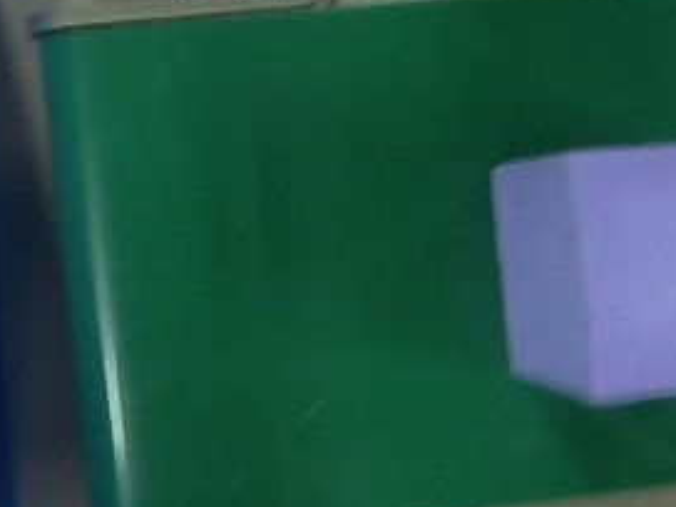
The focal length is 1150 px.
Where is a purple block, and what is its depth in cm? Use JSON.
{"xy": [652, 259], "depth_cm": 28.5}
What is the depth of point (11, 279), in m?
0.39
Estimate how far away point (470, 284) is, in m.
0.33
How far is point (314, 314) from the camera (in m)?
0.32
